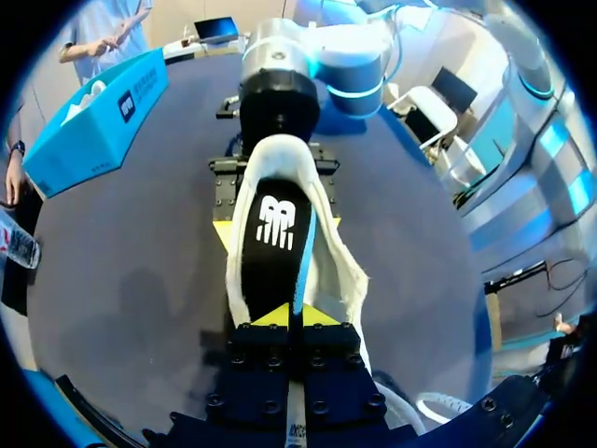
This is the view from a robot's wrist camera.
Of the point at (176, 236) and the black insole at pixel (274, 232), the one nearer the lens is the black insole at pixel (274, 232).
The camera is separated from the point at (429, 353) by 18.4 centimetres.
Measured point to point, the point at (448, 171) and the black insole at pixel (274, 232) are 203.1 centimetres apart.
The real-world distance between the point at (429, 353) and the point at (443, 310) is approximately 6.9 centimetres.
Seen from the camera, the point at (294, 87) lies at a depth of 12.0 centimetres.
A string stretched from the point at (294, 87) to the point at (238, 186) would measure 10.6 centimetres.
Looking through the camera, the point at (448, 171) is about 143.3 centimetres away.
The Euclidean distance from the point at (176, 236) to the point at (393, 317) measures 27.9 centimetres.
